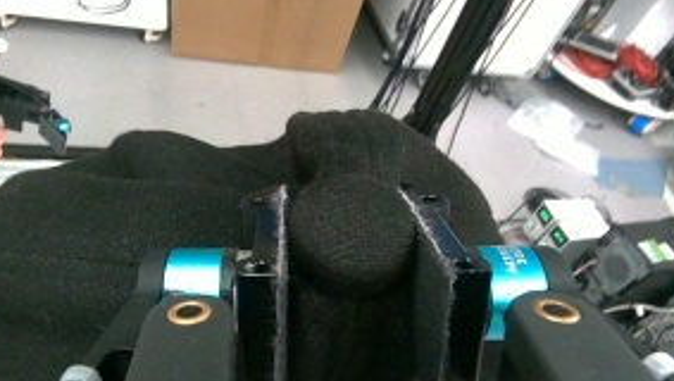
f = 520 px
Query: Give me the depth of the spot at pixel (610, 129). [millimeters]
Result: 2710 mm
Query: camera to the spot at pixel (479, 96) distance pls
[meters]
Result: 2.582 m
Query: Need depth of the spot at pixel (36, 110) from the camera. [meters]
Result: 0.502 m
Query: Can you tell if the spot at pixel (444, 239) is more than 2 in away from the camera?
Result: yes
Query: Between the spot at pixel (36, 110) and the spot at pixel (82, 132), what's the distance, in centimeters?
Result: 129.9 cm
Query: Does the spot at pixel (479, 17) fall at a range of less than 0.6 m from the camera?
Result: no
